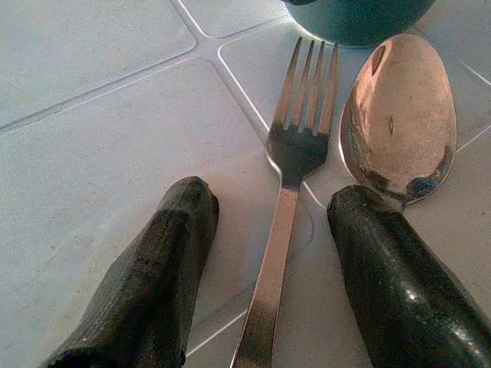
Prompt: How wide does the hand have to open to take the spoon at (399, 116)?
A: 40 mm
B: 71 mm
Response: A

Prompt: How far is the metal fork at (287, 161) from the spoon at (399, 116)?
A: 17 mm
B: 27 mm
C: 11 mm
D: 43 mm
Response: D

